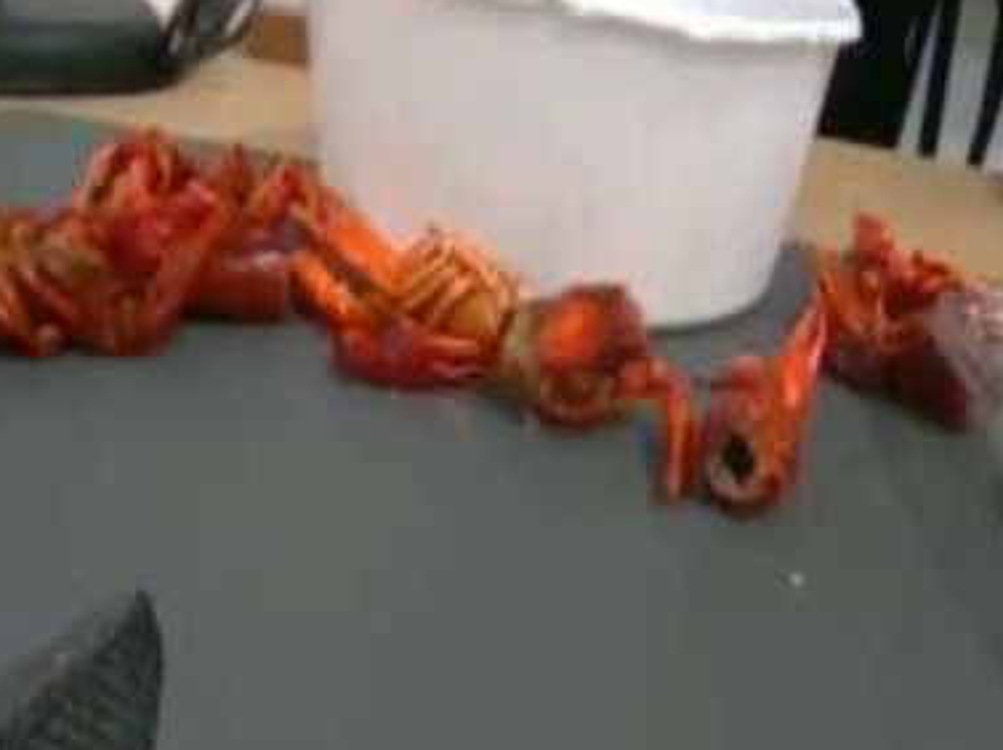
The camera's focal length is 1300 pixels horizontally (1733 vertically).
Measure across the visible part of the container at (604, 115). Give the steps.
True span ≈ 18.7 cm
Opposite edges: (309, 34), (801, 170)
Span in the image = √((801 − 309)² + (170 − 34)²) = 510 px
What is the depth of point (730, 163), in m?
0.459
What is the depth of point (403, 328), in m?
0.415
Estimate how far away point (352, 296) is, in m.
0.442
